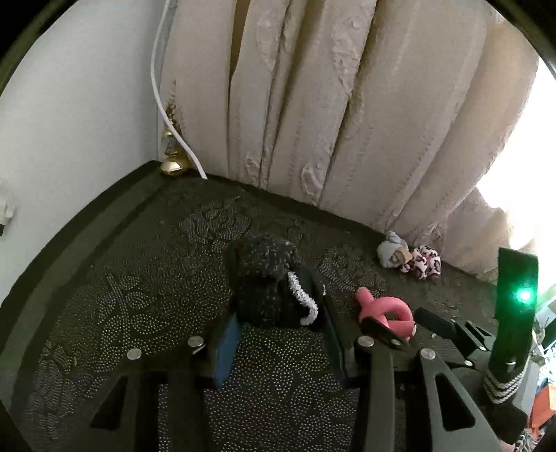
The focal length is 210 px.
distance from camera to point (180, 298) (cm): 16.8
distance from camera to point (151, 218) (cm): 22.4
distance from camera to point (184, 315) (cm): 15.8
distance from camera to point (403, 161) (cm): 22.9
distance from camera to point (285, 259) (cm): 10.4
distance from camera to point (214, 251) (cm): 21.0
